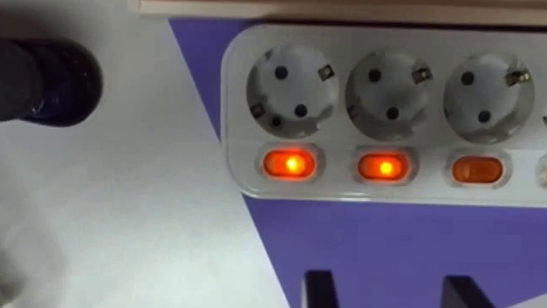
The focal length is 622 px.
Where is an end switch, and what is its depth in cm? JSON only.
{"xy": [288, 163], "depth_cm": 27.4}
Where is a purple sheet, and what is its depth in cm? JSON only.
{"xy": [413, 243], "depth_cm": 32.2}
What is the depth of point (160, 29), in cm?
29.6
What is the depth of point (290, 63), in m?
0.28
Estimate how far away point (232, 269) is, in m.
0.33
